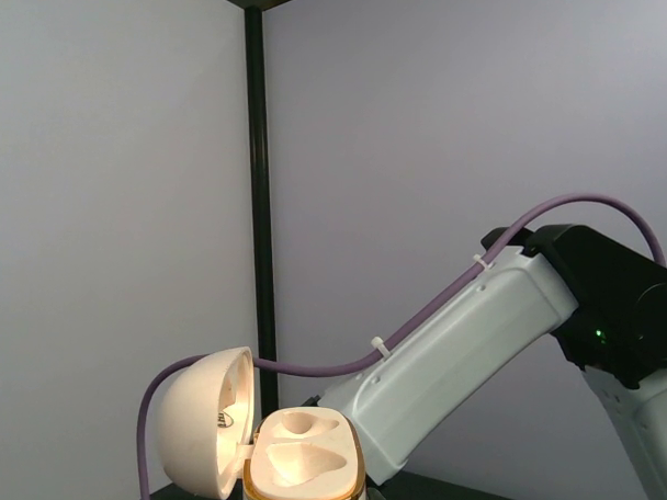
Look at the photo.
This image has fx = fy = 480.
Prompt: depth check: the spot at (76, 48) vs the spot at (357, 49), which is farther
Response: spot at (357, 49)

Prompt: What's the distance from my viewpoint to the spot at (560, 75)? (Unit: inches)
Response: 28.1

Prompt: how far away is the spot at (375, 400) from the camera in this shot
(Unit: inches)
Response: 11.6

